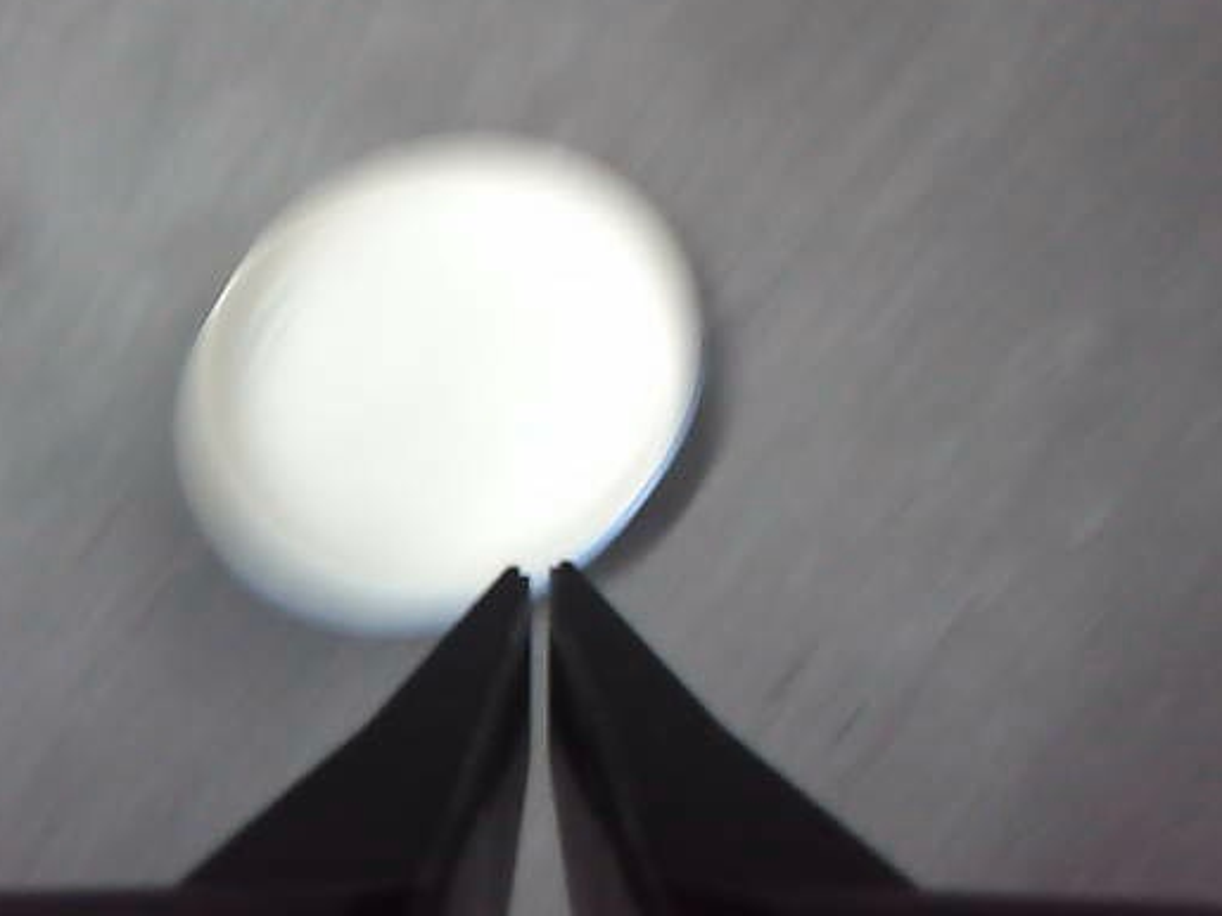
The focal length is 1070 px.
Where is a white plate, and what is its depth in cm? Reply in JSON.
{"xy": [437, 392], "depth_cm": 45.3}
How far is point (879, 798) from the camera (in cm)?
34.6
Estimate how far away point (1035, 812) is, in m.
0.339
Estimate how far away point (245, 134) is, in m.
0.573
